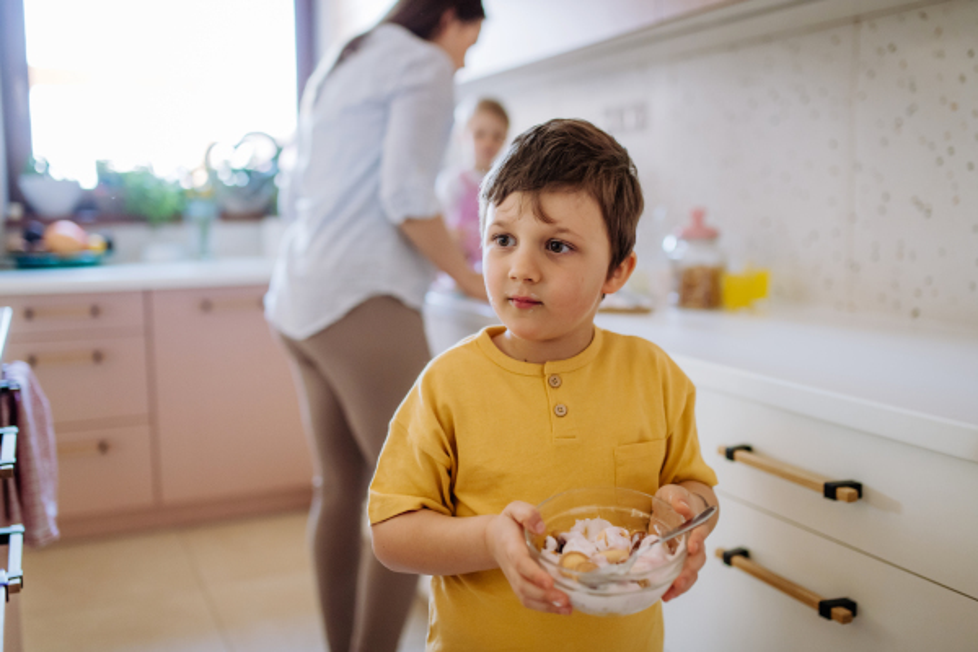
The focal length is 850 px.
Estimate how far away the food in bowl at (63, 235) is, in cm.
285.0
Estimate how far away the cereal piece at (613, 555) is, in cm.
70.7
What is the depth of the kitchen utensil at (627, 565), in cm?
68.4
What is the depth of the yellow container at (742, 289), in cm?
180.9
